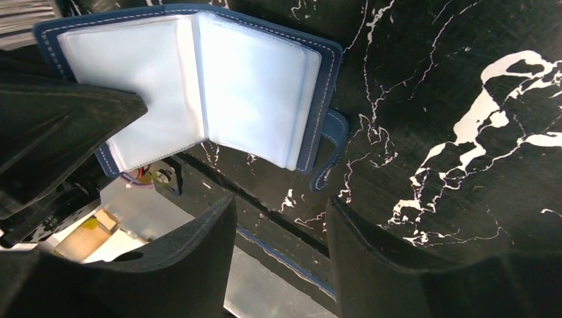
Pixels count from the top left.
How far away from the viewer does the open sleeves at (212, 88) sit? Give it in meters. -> Roughly 0.190 m from the viewpoint.
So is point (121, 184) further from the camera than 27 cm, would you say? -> yes
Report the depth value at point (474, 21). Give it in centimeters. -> I'd say 11.5 cm.
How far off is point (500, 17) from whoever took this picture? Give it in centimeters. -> The camera is 10.9 cm from point (500, 17).
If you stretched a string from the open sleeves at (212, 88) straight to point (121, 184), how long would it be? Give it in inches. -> It comes to 16.7 in.
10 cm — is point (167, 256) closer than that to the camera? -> yes
